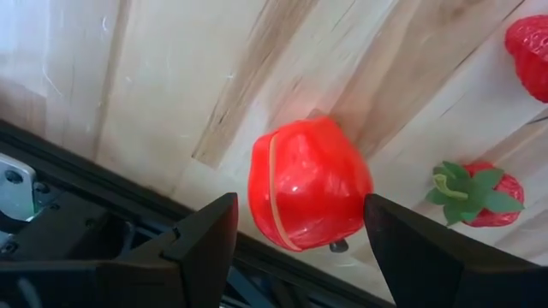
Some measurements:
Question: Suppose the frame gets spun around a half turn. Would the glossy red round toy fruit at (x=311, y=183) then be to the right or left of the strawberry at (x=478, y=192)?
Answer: Right

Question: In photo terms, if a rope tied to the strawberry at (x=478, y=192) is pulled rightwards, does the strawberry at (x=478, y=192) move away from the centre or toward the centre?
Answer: Away from the centre

